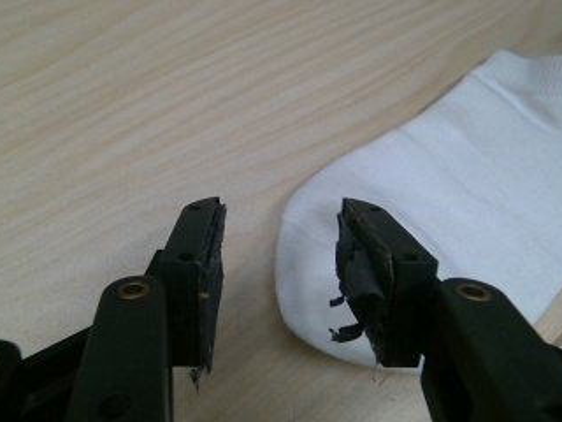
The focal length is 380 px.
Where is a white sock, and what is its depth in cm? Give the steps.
Location: (494, 174)
Endpoints: (409, 124), (538, 317)
Span in the image = √((538 - 409)² + (317 - 124)²) = 232 px
Actual span ≈ 8.5 cm
Depth = focal length · actual span / span in the image = 380 · 8.5 / 232 = 13.9 cm
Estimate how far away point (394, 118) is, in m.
0.161
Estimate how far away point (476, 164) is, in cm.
15.4
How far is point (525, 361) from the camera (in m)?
0.053
